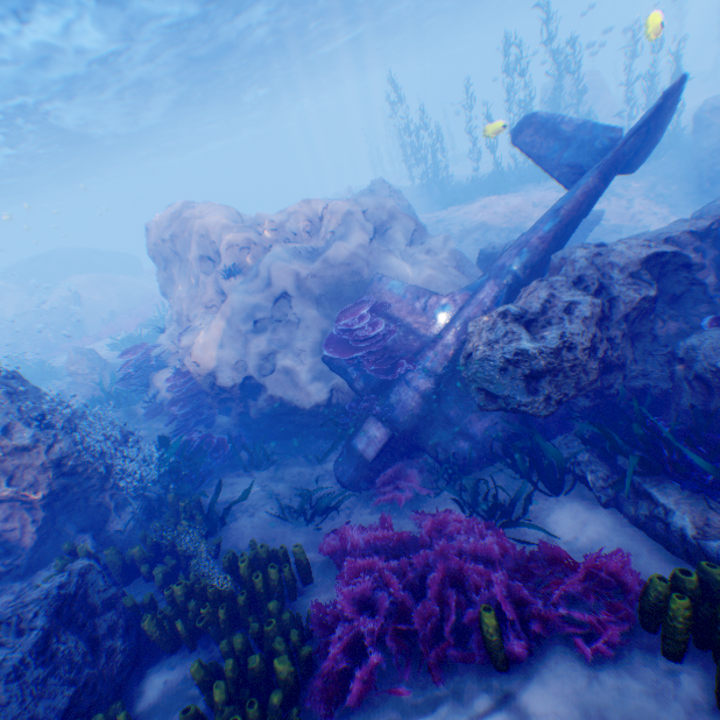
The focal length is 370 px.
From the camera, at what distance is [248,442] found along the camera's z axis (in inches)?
411

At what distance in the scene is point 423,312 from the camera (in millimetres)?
8038

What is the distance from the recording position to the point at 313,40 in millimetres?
27736

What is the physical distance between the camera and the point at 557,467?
17.8 feet

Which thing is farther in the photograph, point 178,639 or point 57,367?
point 57,367

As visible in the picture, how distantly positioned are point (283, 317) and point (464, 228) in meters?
11.0

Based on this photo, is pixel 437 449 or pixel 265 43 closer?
pixel 437 449

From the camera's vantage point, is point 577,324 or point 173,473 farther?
point 173,473

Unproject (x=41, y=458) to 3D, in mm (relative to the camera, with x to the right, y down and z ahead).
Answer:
(-5270, 1631, 6180)

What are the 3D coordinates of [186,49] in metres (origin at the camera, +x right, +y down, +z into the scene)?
(-9.64, -17.30, 20.87)

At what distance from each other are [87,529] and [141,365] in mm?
5889

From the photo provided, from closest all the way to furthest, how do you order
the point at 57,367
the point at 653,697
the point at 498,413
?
the point at 653,697 → the point at 498,413 → the point at 57,367

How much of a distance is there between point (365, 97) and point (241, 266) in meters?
79.0

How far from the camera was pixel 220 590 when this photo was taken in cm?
473

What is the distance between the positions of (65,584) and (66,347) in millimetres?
24364

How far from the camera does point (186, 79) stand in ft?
83.9

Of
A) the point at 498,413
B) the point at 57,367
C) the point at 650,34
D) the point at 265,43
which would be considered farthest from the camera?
the point at 265,43

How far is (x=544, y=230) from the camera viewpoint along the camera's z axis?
7380 millimetres

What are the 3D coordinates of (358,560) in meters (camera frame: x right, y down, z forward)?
(-0.02, 2.44, 4.52)

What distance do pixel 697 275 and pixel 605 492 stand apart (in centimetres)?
367

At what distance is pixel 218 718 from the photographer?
11.2ft

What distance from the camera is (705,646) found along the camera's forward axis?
2.91 meters

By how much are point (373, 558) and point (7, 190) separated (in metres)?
50.5
